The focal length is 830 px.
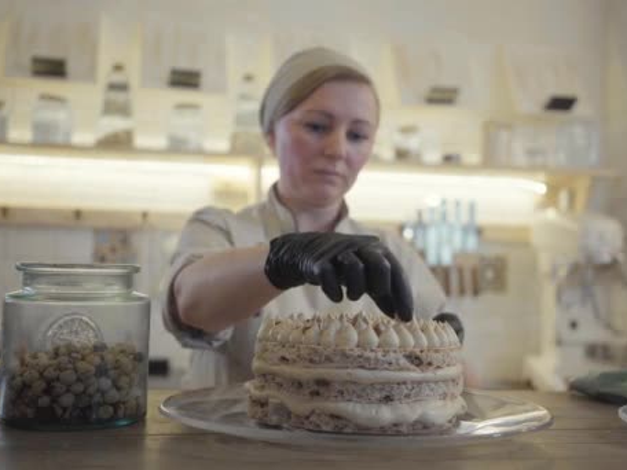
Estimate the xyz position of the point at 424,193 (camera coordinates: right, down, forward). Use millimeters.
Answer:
(465, -176, 3490)

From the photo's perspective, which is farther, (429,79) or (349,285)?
(429,79)

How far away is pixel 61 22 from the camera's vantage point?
3051mm

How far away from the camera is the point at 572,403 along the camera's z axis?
1.22 metres

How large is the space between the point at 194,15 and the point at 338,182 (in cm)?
195

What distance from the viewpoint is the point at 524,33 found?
3.56m

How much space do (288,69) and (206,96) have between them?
169 centimetres

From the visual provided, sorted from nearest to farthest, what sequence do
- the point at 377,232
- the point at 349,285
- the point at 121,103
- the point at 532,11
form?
the point at 349,285, the point at 377,232, the point at 121,103, the point at 532,11

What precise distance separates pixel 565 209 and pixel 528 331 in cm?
54

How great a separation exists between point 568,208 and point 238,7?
155 cm

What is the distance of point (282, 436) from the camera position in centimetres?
80

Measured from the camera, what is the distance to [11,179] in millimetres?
3174

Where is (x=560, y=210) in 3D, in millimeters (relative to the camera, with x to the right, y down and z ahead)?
(1004, -98, 3379)

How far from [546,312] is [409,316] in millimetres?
2455

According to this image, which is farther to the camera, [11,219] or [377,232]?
[11,219]

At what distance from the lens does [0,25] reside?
3.11 meters

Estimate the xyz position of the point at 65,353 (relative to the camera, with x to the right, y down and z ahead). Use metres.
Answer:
(-0.27, 0.13, 0.89)

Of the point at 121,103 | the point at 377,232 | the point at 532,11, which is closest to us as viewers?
the point at 377,232

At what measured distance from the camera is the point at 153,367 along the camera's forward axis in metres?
2.86

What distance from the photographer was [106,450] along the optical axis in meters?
0.79

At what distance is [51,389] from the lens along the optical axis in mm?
879

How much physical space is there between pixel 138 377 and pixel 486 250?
271 centimetres

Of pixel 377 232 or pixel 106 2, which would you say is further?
pixel 106 2
